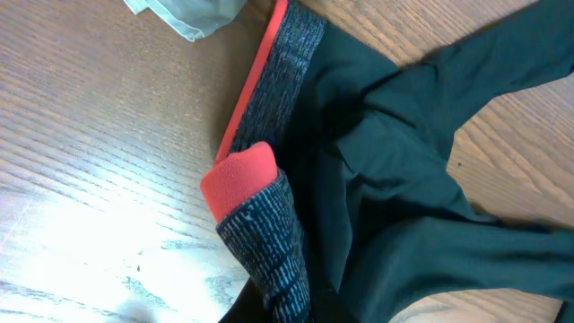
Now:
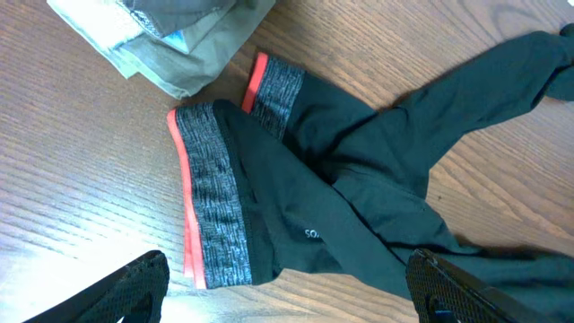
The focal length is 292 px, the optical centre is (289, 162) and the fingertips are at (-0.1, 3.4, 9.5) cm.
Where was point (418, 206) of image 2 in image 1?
[439, 168]
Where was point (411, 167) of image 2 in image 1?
[436, 127]
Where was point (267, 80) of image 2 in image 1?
[286, 27]
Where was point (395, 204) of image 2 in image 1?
[416, 163]
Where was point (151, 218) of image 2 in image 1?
[161, 167]
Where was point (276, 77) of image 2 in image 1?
[296, 25]
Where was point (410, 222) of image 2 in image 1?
[429, 184]
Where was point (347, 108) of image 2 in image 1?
[370, 63]
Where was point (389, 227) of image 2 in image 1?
[407, 189]
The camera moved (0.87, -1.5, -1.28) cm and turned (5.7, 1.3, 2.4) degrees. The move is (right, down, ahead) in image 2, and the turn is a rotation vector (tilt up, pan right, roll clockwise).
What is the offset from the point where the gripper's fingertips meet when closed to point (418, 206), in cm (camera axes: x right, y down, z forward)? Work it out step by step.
Match in image 1: (439, 168)
Lens distortion: small, but the parallax is too slight for a reliable depth
Estimated depth ≈ 29.8 cm
Right of the camera = (x − centre x) × depth / focal length = (418 − 289) × 29.8 / 292 = 13.2 cm
Down from the camera = (y − centre y) × depth / focal length = (206 − 162) × 29.8 / 292 = 4.5 cm
Offset = (right, down, depth) − fingertips = (13.2, 4.5, 29.8) − (-0.1, 3.4, 9.5) = (13.3, 1.1, 20.3) cm
Between the fingers? no
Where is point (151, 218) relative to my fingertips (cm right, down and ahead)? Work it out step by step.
Match in image 1: (161, 167)
Lens distortion: small
Without the rotation = (161, 167) rotated by (-5.7, -1.3, -2.4) degrees = (153, 202)
Disparity in y = 202 − 218 = -16 px
Pixels from centre = 202 − 162 = 40 px
Depth = (focal length × move down − pixels from centre × move ahead) / disparity = (292 × (-1.5) − 40 × (-1.28)) / (-16) = (-438 − (-51.2)) / (-16) = -386.8 / (-16) = 24.2 cm
Right of the camera ≈ -11.6 cm
Down from the camera ≈ 4.7 cm
Offset = (right, down, depth) − fingertips = (-11.6, 4.7, 24.2) − (-0.1, 3.4, 9.5) = (-11.5, 1.3, 14.7) cm
Between the fingers? no
